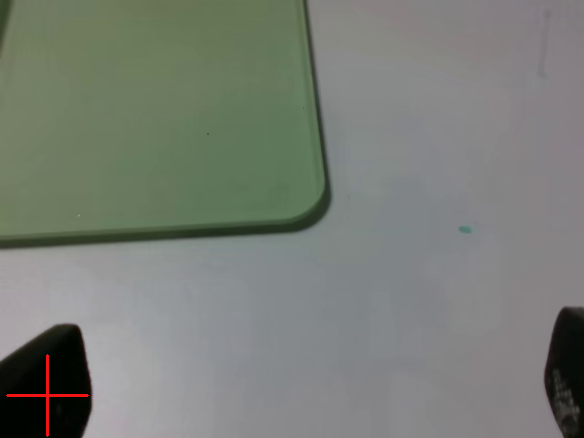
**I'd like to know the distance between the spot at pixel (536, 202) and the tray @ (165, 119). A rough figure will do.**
About 29 centimetres.

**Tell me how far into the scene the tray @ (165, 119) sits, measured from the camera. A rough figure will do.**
About 44 centimetres.

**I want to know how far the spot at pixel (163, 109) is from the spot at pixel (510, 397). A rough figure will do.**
About 38 centimetres.

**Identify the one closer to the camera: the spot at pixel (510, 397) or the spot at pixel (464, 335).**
The spot at pixel (510, 397).

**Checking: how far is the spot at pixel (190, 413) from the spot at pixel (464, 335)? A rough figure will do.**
About 18 centimetres.

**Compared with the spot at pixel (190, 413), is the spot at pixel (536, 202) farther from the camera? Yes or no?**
Yes.

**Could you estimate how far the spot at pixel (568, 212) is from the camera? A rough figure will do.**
About 41 centimetres.

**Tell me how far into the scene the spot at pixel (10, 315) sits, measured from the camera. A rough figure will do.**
About 36 centimetres.

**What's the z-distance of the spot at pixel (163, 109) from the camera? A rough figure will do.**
About 44 centimetres.

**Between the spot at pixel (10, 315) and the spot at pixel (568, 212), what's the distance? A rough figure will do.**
About 39 centimetres.

